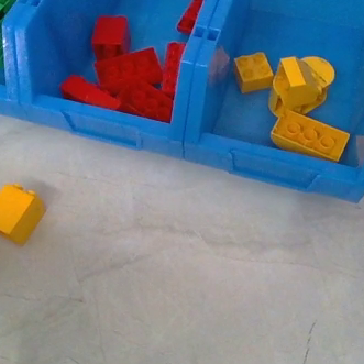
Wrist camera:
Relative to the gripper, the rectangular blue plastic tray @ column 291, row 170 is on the right.
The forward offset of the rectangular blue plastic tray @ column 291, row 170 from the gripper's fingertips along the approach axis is 25.4 cm.
